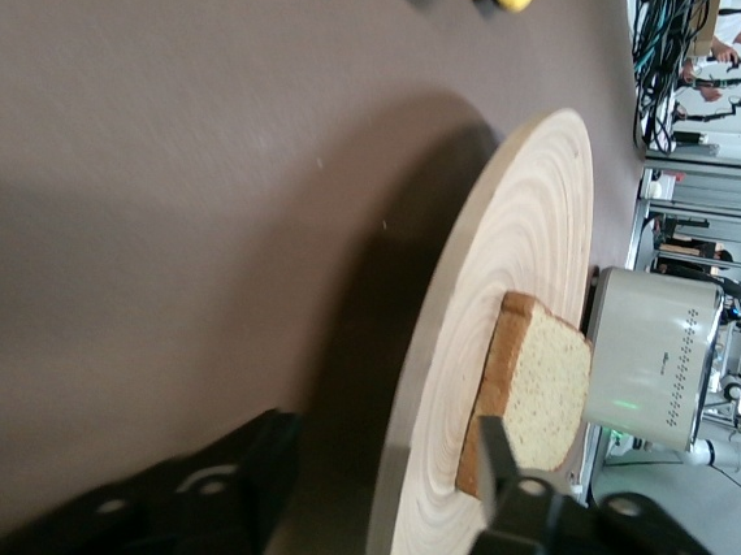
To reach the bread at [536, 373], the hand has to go right.
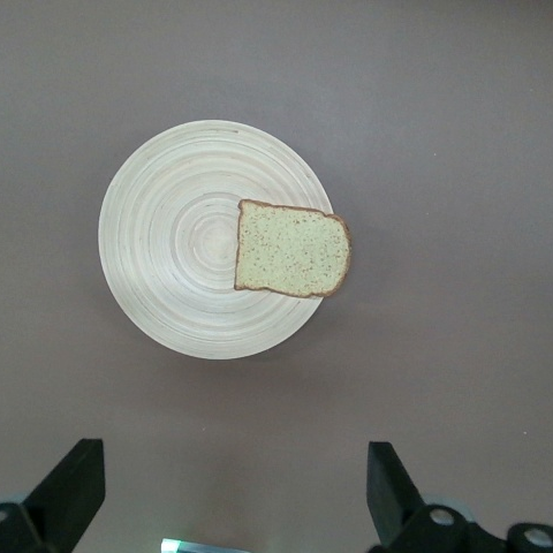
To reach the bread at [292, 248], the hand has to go right.
